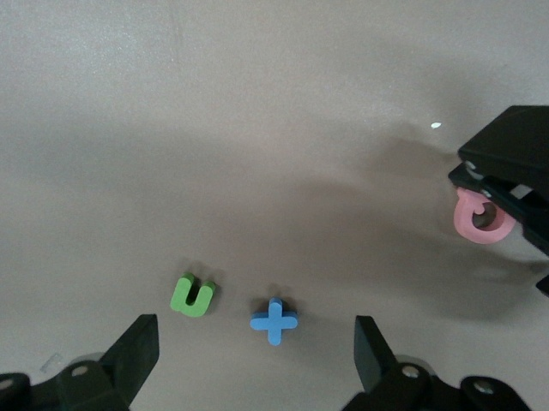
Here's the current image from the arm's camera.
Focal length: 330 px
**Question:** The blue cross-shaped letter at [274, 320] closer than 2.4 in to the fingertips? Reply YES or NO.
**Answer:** YES

